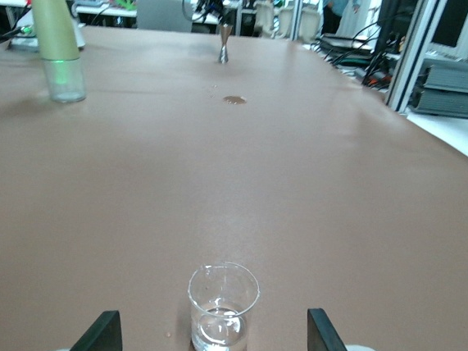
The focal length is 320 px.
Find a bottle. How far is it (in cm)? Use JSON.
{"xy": [52, 24], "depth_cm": 58.7}
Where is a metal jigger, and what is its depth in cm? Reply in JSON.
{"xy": [226, 28], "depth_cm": 113.7}
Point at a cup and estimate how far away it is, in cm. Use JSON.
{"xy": [224, 290], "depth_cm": 28.6}
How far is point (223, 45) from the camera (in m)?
1.153
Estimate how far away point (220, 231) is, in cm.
36.1
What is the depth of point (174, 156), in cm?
50.5
